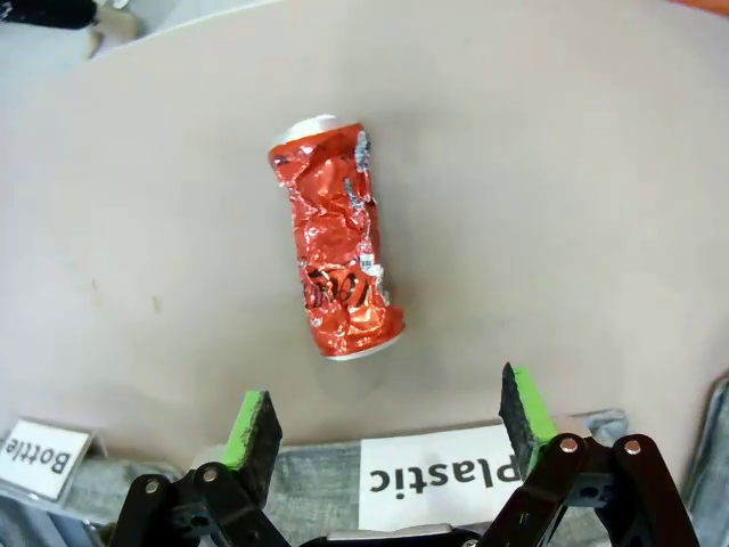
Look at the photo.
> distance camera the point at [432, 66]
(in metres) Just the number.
0.223
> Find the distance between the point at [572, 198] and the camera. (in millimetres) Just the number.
234
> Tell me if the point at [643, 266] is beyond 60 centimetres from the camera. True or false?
False.
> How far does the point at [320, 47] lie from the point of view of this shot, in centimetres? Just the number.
22.4
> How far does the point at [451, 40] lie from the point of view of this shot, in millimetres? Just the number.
219
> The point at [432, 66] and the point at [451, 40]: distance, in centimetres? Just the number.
2.2
